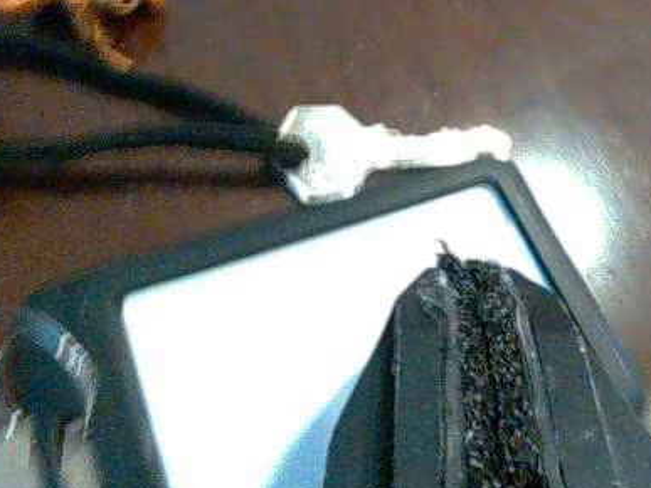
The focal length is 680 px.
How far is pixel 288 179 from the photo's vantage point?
14.0 centimetres

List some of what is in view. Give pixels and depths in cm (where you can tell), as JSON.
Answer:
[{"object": "black lanyard", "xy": [39, 138]}, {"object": "silver key", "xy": [372, 152], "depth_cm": 14.7}, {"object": "black-framed white card", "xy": [306, 364], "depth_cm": 11.5}]

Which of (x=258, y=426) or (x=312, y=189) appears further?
(x=312, y=189)

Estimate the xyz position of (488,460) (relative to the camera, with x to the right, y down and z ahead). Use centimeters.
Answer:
(1.6, 2.1, 6.7)

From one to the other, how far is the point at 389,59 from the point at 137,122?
6.0cm

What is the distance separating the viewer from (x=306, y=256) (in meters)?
0.127

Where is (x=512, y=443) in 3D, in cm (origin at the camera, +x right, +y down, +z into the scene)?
(1.9, 2.0, 6.8)

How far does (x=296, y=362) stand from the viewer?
4.50 inches

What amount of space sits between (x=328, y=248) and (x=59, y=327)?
1.83 inches

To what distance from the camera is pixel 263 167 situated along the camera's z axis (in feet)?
0.476

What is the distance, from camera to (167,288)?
120mm

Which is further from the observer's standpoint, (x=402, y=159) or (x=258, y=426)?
(x=402, y=159)

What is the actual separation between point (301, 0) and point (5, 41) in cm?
6.7

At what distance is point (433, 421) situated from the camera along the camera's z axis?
2.79 inches

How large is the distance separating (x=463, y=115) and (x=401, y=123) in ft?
0.053

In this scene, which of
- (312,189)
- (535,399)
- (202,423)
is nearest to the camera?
(535,399)

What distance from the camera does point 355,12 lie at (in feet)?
0.559

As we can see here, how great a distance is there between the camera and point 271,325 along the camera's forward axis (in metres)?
0.118
